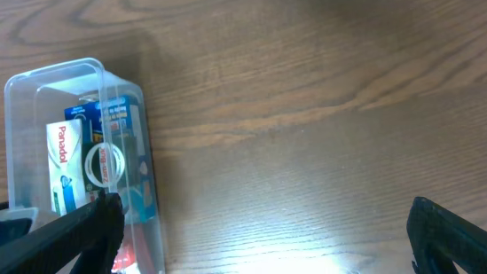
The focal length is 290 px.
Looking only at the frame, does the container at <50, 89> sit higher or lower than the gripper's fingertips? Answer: In the frame, the container at <50, 89> appears higher than the gripper's fingertips.
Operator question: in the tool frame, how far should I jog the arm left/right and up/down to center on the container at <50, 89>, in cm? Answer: Move 29.1 centimetres to the left and 5.8 centimetres down.
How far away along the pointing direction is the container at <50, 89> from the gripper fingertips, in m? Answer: Roughly 0.287 metres ahead of the tips.
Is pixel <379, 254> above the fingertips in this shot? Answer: No.
